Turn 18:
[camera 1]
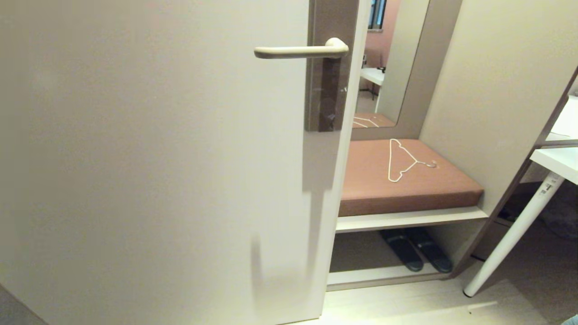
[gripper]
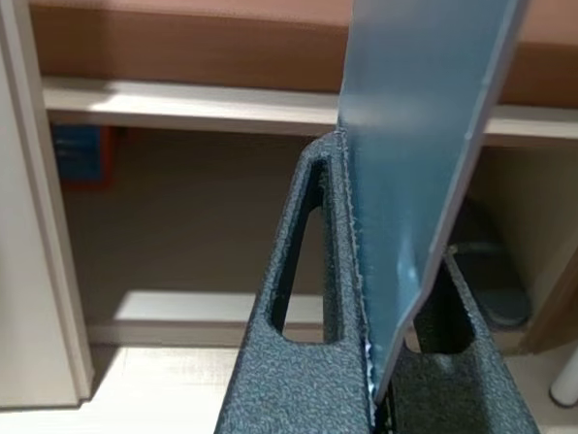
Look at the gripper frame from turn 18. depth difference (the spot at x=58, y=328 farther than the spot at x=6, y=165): 16.4cm.
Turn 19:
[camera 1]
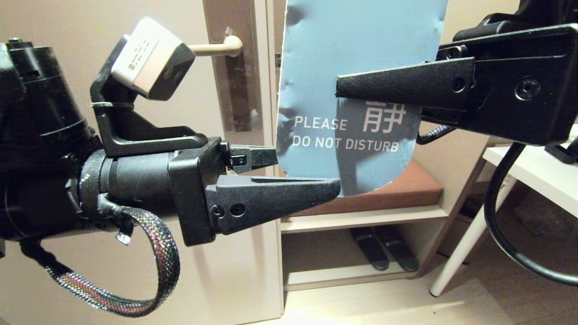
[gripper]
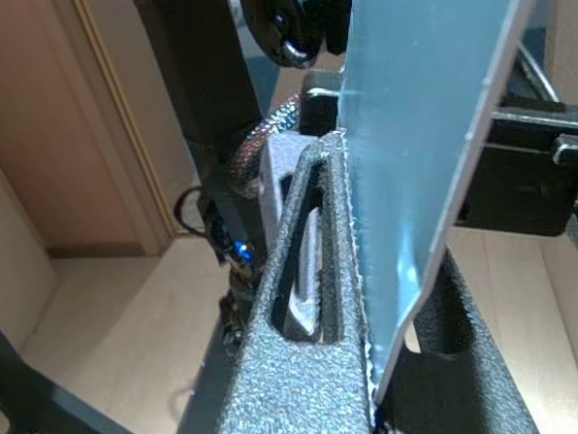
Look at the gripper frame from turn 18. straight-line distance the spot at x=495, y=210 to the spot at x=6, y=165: 77.5cm.
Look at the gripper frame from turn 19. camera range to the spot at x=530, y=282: 127.9cm.
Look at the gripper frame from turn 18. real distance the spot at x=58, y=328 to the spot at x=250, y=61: 38.0cm.
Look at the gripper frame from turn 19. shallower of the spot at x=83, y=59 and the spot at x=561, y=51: The spot at x=561, y=51.
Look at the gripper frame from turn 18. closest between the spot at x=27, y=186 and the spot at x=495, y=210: The spot at x=27, y=186.
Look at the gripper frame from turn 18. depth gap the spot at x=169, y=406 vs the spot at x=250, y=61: 19.7cm.
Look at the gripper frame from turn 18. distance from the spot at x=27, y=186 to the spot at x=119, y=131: 52.7cm.
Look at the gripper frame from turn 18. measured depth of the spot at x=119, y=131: 109.5cm.
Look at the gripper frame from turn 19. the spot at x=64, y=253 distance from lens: 159.2cm.
